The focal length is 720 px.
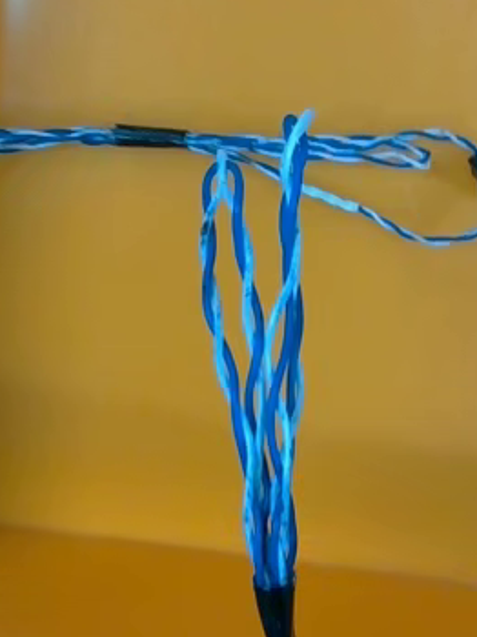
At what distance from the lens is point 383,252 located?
0.209 m

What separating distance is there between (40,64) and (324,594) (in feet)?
0.589

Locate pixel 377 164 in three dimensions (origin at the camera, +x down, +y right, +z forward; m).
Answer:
(-0.044, 0.040, 0.202)

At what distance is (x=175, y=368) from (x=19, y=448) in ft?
0.185

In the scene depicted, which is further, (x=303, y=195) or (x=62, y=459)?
(x=62, y=459)

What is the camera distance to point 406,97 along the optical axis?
0.646 feet

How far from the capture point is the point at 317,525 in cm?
23.5

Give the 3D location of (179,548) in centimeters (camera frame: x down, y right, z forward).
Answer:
(7.6, -1.9, 23.8)

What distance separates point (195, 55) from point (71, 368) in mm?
98

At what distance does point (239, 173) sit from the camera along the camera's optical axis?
0.664ft

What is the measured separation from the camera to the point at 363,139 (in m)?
0.200

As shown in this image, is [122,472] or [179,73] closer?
[179,73]

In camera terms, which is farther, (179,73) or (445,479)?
(445,479)

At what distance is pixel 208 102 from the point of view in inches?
7.82

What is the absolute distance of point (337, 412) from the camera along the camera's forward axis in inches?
8.80

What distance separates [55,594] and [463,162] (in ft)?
0.566

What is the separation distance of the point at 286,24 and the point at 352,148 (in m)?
0.037

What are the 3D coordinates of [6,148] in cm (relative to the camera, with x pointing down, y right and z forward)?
(-4.7, -6.3, 20.2)

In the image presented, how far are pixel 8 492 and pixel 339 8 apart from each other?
0.577 feet

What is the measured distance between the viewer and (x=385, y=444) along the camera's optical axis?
0.227 metres

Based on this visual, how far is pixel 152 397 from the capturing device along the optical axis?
8.80 inches
